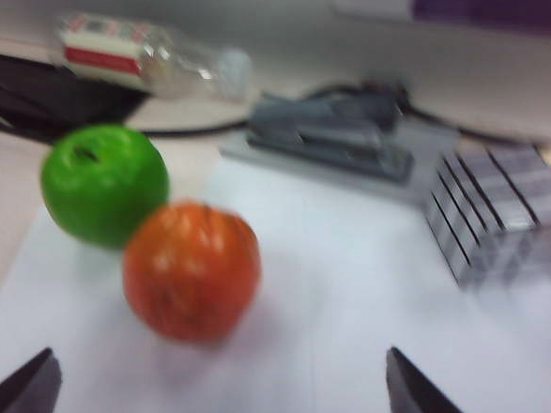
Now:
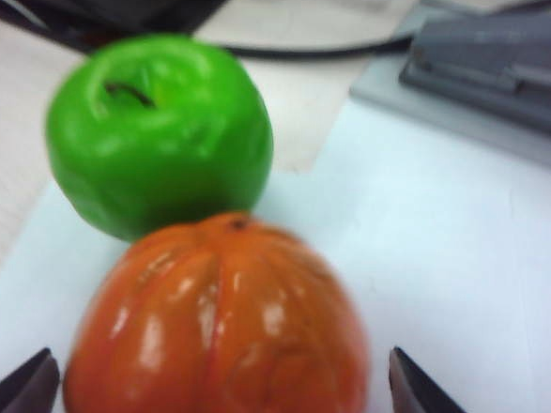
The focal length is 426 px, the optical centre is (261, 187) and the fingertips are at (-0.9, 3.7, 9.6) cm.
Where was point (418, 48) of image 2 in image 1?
[252, 122]
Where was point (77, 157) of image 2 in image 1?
[61, 191]
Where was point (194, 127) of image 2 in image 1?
[122, 169]
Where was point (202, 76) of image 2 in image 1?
[124, 143]
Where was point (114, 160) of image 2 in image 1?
[82, 189]
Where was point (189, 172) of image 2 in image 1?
[121, 192]
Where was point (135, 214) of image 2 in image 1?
[95, 220]
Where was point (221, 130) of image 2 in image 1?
[137, 170]
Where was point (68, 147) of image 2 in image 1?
[55, 187]
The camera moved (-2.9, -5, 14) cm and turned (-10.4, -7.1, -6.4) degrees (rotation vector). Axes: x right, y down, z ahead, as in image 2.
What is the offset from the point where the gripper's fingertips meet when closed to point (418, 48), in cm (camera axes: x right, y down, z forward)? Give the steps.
Match in image 1: (252, 122)
Lens distortion: small
Corrected for the turn = (252, 122) rotated by (10.4, 7.1, 6.4) degrees = (318, 41)
Disparity in x = 318 - 418 = -100 px
Pixels from centre = 318 - 261 = 57 px
Depth = (focal length * move right - pixels from centre * move ahead) / disparity = (426 * (-2.9) - 57 * 14) / (-100) = (-1235.4 - 798) / (-100) = -2033.4 / (-100) = 20.3 cm
Right of the camera = (x - centre x) * depth / focal length = (418 - 261) * 20.3 / 426 = 7.5 cm
Down from the camera = (y - centre y) * depth / focal length = (48 - 187) * 20.3 / 426 = -6.6 cm
Offset = (right, down, depth) - fingertips = (7.5, -6.6, 20.3) - (-0.9, 3.7, 9.6) = (8.4, -10.3, 10.7) cm
Would the fingertips close on that exact spot? no
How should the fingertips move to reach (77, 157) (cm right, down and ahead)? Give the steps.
Match in image 1: (61, 191)
Lens distortion: small
Corrected for the turn = (61, 191) rotated by (10.4, 7.1, 6.4) degrees = (124, 96)
Disparity in y = 96 - 157 = -61 px
Pixels from centre = 96 - 187 = -91 px
Depth = (focal length * move down - pixels from centre * move ahead) / disparity = (426 * (-5) - (-91) * 14) / (-61) = (-2130 - (-1274)) / (-61) = -856 / (-61) = 14.0 cm
Right of the camera = (x - centre x) * depth / focal length = (77 - 261) * 14.0 / 426 = -6.0 cm
Down from the camera = (y - centre y) * depth / focal length = (157 - 187) * 14.0 / 426 = -1.0 cm
Offset = (right, down, depth) - fingertips = (-6.0, -1.0, 14.0) - (-0.9, 3.7, 9.6) = (-5.1, -4.7, 4.4) cm
Would the fingertips close on that exact spot? no
